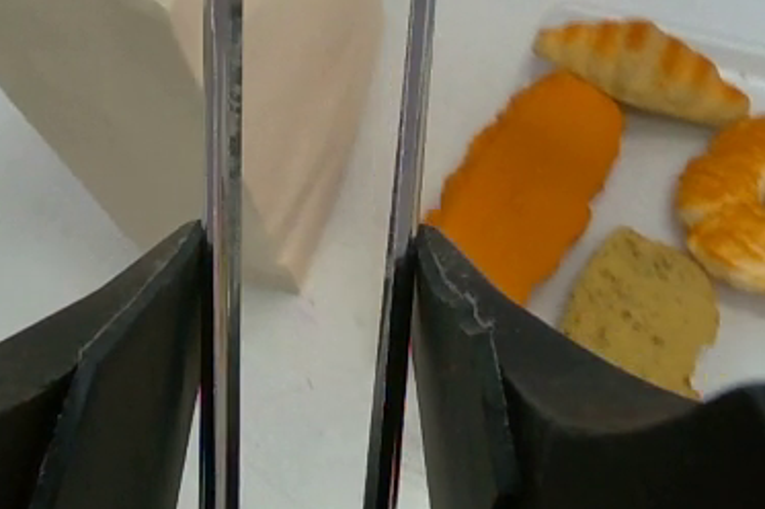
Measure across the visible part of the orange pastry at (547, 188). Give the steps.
Real size ≈ 9.3 cm
Edges: (477, 135), (588, 219)
Size in the image = √((588 - 477)² + (219 - 135)²) = 139 px
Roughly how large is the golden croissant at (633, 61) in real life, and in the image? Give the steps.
Real size ≈ 13.5 cm
Edges: (568, 25), (737, 118)
Size in the image = √((737 - 568)² + (118 - 25)²) = 193 px
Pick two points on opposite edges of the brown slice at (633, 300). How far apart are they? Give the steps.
Real size ≈ 8.6 cm
Edges: (582, 275), (712, 340)
Size in the image = √((712 - 582)² + (340 - 275)²) = 145 px
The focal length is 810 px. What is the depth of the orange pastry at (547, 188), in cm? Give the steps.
Distance from the camera = focal length × real size / size in the image = 810 × 9.3 / 139 = 54.2 cm
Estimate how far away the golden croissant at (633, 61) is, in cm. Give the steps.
Distance from the camera = focal length × real size / size in the image = 810 × 13.5 / 193 = 56.7 cm
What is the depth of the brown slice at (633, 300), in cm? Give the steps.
Distance from the camera = focal length × real size / size in the image = 810 × 8.6 / 145 = 48.0 cm
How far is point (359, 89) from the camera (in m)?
0.609
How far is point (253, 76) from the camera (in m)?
0.401
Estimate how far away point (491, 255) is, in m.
0.508
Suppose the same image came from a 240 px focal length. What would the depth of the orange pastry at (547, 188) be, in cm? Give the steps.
Distance from the camera = focal length × real size / size in the image = 240 × 9.3 / 139 = 16.1 cm
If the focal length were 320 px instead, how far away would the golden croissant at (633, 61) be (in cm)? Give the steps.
Distance from the camera = focal length × real size / size in the image = 320 × 13.5 / 193 = 22.4 cm
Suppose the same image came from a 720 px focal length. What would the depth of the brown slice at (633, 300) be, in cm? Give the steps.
Distance from the camera = focal length × real size / size in the image = 720 × 8.6 / 145 = 42.7 cm
